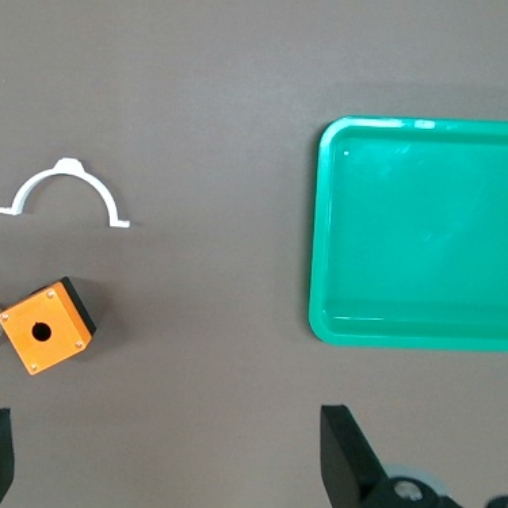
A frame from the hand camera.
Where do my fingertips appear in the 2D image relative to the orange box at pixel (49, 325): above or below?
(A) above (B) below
B
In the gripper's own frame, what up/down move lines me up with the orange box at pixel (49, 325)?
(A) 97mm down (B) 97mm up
A
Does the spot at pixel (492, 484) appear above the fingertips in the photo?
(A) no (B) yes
A
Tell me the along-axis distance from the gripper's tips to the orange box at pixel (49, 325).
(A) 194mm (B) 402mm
B
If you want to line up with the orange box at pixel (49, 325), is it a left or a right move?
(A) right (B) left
B
